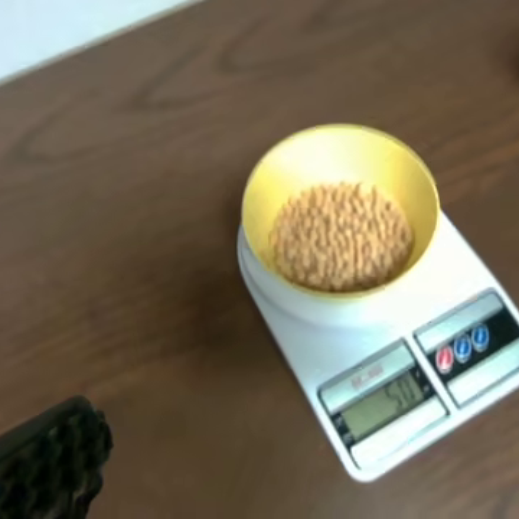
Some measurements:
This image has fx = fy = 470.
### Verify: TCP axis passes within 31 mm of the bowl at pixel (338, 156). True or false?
true

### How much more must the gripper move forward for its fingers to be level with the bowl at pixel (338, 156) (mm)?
Around 251 mm to go.

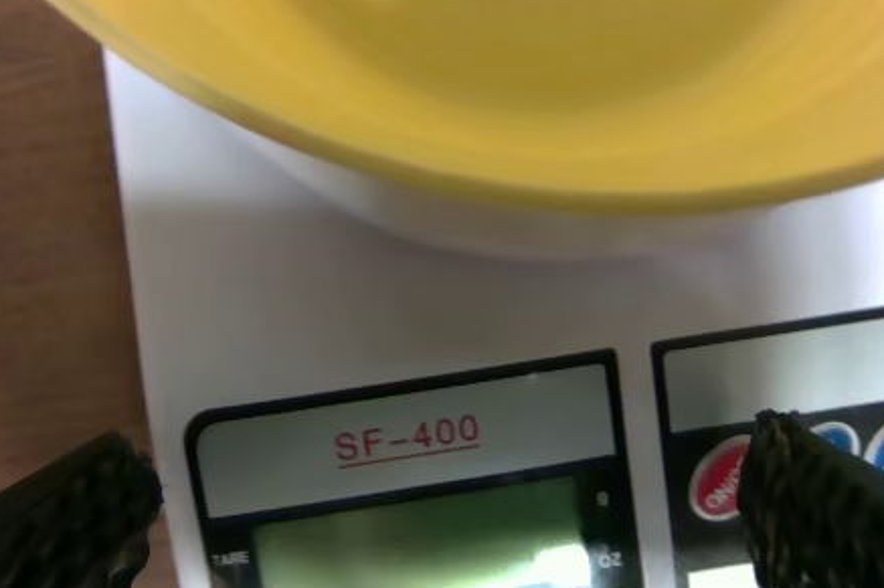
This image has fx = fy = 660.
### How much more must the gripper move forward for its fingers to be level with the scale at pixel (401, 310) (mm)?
Around 16 mm to go.

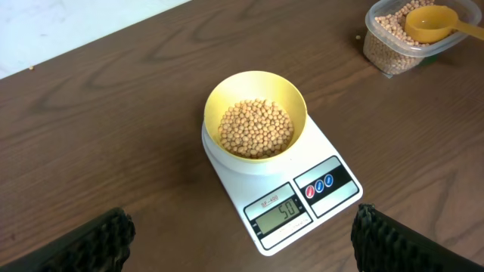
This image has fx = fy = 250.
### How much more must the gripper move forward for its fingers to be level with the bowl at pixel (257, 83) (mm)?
Around 249 mm to go.

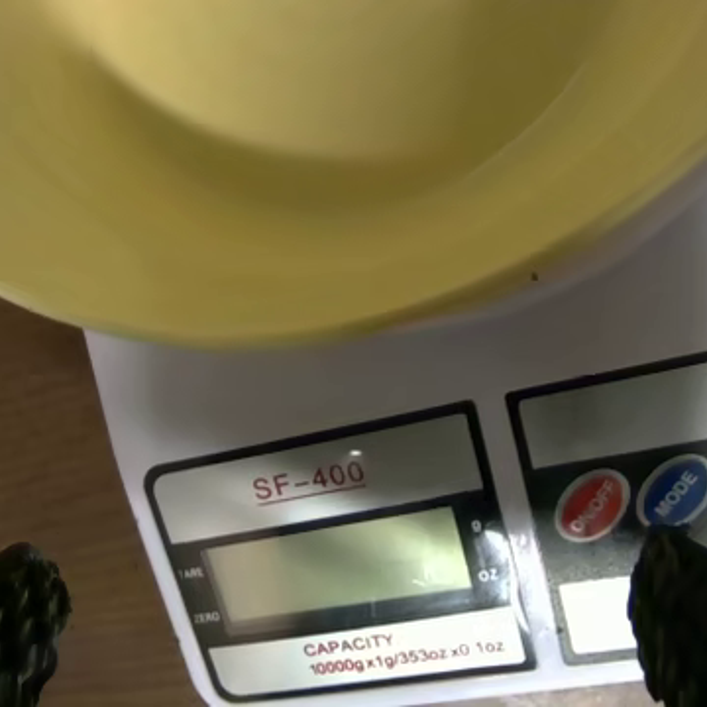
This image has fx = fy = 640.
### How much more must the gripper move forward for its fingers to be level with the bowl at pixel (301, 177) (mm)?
Around 29 mm to go.

